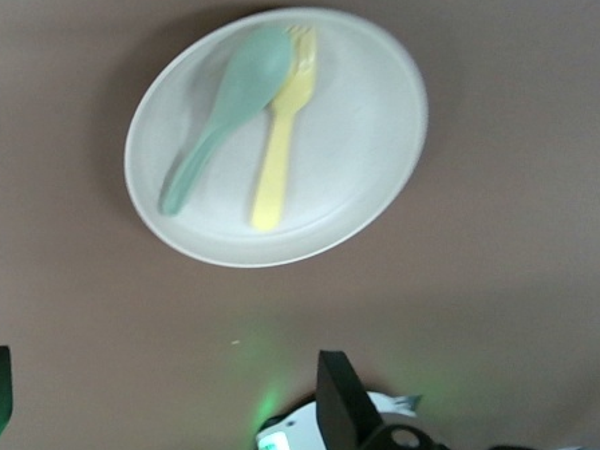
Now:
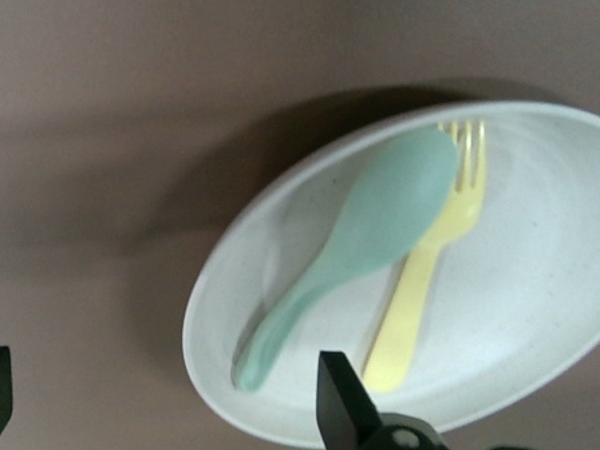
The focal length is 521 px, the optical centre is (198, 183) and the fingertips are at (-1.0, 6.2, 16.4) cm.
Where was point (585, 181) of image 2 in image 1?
[382, 79]
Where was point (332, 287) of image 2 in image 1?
[225, 133]
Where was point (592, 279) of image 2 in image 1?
[394, 149]
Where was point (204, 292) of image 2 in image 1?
[140, 130]
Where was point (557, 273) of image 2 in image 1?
[374, 147]
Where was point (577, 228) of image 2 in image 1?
[382, 112]
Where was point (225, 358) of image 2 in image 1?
[155, 189]
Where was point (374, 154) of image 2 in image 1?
[244, 40]
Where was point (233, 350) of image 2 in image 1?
[161, 186]
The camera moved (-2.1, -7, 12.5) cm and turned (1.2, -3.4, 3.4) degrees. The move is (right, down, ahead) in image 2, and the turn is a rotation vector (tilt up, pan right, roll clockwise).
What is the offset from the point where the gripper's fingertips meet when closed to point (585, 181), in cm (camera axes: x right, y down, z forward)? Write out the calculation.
Match in image 1: (382, 79)
Lens distortion: small
Without the rotation = (382, 79) rotated by (-1.2, 3.4, -3.4) degrees = (410, 76)
Parallax in x = 410 - 585 = -175 px
Pixels from centre = 410 - 198 = 212 px
Depth = (focal length × move right - pixels from centre × move ahead) / parallax = (521 × (-2.1) - 212 × 12.5) / (-175) = (-1094.1 - 2650) / (-175) = -3744.1 / (-175) = 21.4 cm
Right of the camera ≈ 16.1 cm
Down from the camera ≈ -0.1 cm
Offset = (right, down, depth) - fingertips = (16.1, -0.1, 21.4) - (-1.0, 6.2, 16.4) = (17.1, -6.3, 5.0) cm
If I closed now, would that point be between the fingertips? no
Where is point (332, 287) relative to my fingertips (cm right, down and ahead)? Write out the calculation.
Match in image 1: (225, 133)
Lens distortion: small
Without the rotation = (225, 133) rotated by (-1.2, 3.4, -3.4) degrees = (253, 141)
Parallax in y = 141 - 287 = -146 px
Pixels from centre = 141 - 183 = -42 px
Depth = (focal length × move down - pixels from centre × move ahead) / parallax = (521 × (-7) - (-42) × 12.5) / (-146) = (-3647 - (-525)) / (-146) = -3122 / (-146) = 21.4 cm
Right of the camera = (x - centre x) × depth / focal length = (332 - 198) × 21.4 / 521 = 5.5 cm
Down from the camera = (y - centre y) × depth / focal length = (287 - 183) × 21.4 / 521 = 4.3 cm
Offset = (right, down, depth) - fingertips = (5.5, 4.3, 21.4) - (-1.0, 6.2, 16.4) = (6.5, -1.9, 5.0) cm
If I closed now, would that point be between the fingertips? no
